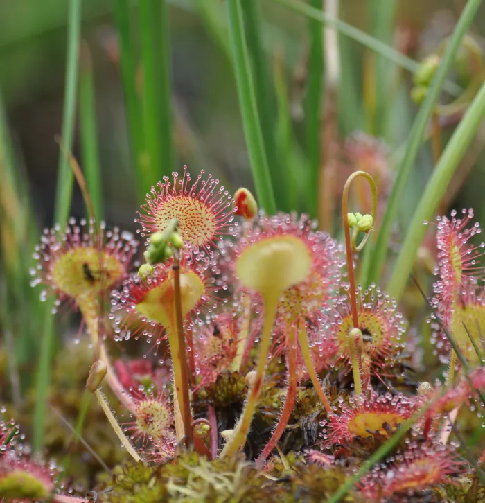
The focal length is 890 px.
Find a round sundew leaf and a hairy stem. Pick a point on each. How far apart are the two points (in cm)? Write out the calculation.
Round sundew leaf: pixel (274, 265), depth: about 10.3 cm
Hairy stem: pixel (181, 357), depth: about 11.1 cm
Offset across the image: about 1.6 cm
Depth offset = 11.1 - 10.3 = 0.8 cm
Distance = sqrt(offset across the image^2 + depth offset^2) = sqrt(1.6^2 + 0.8^2) = 1.8 cm
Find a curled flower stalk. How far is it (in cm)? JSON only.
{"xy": [354, 248], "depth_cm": 12.3}
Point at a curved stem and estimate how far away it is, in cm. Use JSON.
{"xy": [256, 385], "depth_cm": 10.8}
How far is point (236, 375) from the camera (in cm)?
12.9
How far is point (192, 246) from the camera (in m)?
0.120
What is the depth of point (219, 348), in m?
0.132
